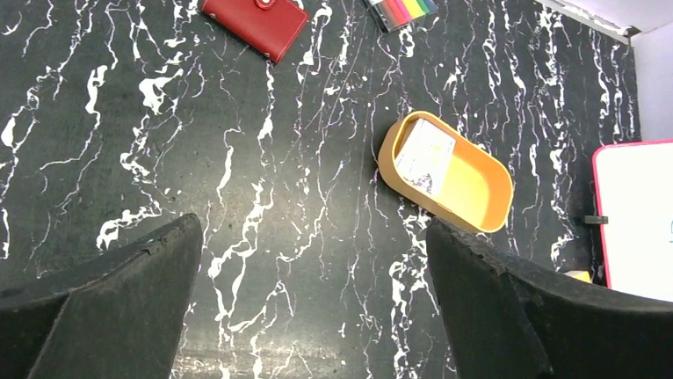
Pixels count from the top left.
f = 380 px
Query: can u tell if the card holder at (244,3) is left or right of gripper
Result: The card holder? left.
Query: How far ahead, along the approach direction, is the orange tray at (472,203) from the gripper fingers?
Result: The orange tray: 22.5 cm.
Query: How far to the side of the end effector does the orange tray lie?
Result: Roughly 21.4 cm right for the orange tray.
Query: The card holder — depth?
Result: About 43.1 cm from the camera.
